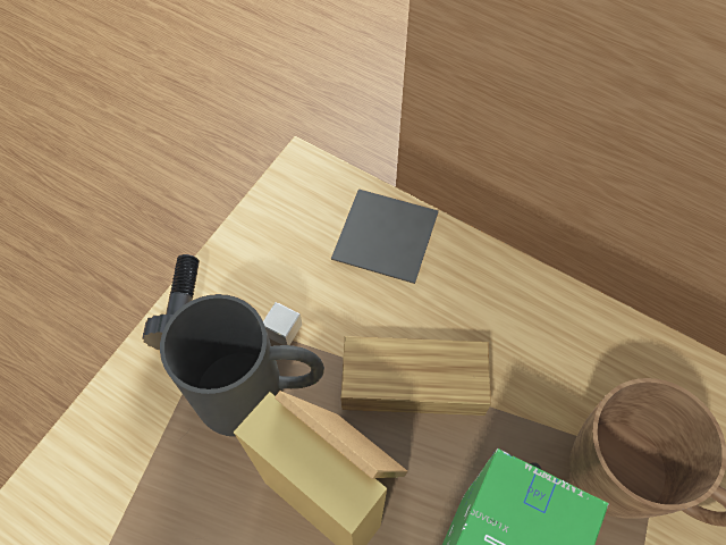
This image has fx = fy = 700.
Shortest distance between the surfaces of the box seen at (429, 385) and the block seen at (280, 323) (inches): 1.7 inches
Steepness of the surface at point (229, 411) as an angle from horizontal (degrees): 90°
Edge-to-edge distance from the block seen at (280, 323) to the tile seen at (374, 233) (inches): 2.7 inches
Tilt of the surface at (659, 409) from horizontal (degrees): 86°
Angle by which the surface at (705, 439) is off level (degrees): 88°
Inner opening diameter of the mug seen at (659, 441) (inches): 3.2 inches
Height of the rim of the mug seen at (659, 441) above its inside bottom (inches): 3.2 inches
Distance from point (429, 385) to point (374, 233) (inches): 6.4 inches
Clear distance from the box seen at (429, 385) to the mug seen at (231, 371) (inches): 0.7 inches
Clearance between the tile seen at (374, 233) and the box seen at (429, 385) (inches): 2.6 inches
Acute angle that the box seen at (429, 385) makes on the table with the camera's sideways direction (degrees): 2°
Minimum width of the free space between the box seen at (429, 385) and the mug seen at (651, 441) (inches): 2.7 inches
